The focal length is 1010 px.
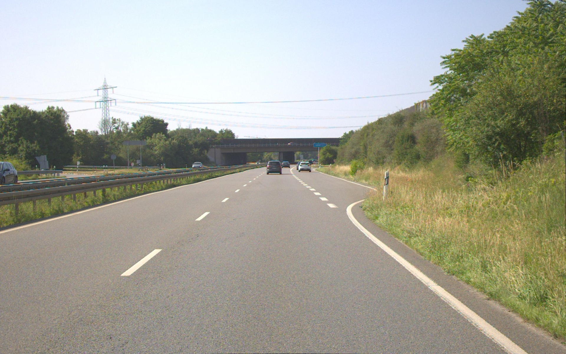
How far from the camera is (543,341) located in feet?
28.2

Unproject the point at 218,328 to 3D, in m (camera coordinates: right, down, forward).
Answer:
(-0.57, 1.41, 9.25)

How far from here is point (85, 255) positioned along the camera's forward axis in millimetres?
16011

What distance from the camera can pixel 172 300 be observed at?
1100 cm

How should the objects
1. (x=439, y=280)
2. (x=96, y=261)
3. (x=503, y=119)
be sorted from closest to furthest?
(x=439, y=280) → (x=96, y=261) → (x=503, y=119)

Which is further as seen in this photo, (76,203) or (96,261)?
(76,203)

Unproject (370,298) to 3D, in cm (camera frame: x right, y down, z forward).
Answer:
(100, 139, 1132)

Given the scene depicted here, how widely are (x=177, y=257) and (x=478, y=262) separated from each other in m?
4.88

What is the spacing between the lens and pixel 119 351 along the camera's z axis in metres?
8.12

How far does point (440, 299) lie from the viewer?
11.2 m

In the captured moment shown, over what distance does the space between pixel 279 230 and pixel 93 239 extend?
435 centimetres

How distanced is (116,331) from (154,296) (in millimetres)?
2219

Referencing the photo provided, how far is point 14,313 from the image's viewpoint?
32.7ft

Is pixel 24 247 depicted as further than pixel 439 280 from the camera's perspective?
Yes

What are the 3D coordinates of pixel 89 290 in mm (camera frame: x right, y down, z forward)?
(-2242, 1355, 11790)

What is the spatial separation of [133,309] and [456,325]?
326 centimetres

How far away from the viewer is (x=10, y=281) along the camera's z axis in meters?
12.6

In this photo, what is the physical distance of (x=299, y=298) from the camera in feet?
36.9

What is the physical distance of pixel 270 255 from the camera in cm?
1622

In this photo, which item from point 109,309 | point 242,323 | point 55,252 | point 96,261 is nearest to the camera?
point 242,323

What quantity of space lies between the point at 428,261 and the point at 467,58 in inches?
1196

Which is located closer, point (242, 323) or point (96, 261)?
point (242, 323)

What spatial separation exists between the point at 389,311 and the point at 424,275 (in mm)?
3203
